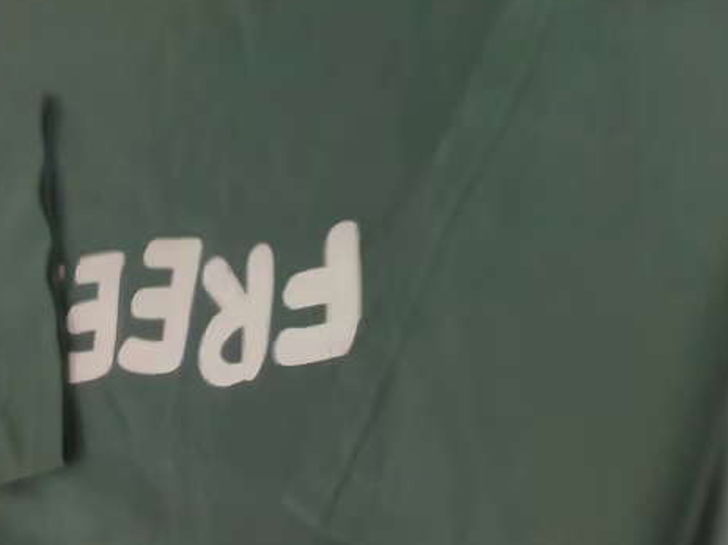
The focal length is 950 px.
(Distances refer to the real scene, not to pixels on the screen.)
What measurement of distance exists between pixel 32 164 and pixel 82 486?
16.1 centimetres

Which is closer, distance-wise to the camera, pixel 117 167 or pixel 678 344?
pixel 678 344

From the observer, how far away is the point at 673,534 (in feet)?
0.751

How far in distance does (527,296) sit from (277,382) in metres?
0.093

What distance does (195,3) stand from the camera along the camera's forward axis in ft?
1.317

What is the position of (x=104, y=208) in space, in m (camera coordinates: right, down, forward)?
(-0.109, -0.027, 0.399)

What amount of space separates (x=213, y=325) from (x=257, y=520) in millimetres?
74

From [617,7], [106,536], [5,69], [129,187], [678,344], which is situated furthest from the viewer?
[5,69]

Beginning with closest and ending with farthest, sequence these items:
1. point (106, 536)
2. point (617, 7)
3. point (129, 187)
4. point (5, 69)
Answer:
point (617, 7), point (106, 536), point (129, 187), point (5, 69)

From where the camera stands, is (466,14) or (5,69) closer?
(466,14)

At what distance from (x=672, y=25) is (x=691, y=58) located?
0.014 metres

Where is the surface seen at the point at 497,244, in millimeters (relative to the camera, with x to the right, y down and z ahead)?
(39, -8, 281)

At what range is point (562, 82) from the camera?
11.18 inches

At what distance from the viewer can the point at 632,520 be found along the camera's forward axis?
0.768 feet

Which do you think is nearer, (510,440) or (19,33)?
(510,440)

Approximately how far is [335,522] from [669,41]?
16.8 cm

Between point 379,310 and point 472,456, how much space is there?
0.189ft

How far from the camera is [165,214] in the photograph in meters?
0.375

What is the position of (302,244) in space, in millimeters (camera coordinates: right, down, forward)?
(-21, -10, 328)

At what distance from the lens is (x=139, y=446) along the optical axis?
34.7 cm

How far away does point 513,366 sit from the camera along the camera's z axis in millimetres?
267

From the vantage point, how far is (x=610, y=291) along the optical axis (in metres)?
0.256

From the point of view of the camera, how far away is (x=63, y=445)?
37.2 cm
